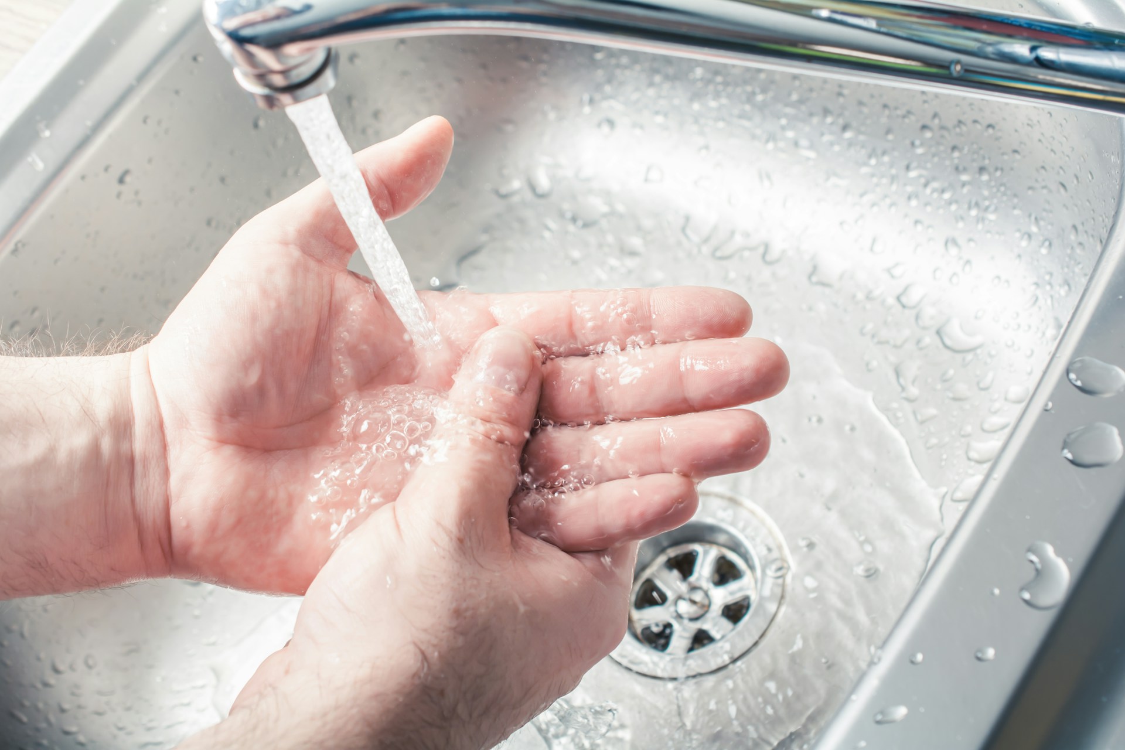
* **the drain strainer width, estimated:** 7 centimetres.
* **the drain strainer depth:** 42 centimetres.
